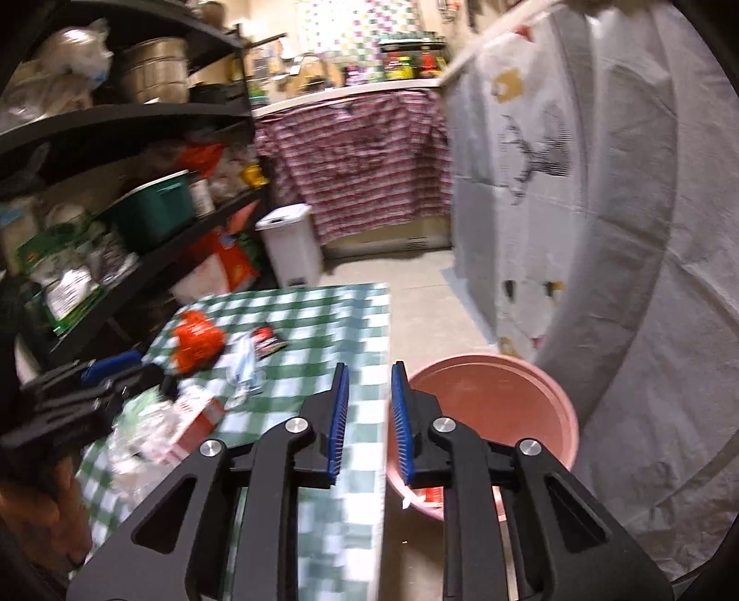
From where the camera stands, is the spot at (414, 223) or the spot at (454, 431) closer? spot at (454, 431)
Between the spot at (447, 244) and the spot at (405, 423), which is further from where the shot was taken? spot at (447, 244)
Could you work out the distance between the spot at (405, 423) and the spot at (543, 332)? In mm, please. 516
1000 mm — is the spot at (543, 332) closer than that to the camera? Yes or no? yes
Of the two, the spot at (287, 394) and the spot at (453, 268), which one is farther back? spot at (453, 268)
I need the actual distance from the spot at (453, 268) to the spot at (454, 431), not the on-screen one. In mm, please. 1176
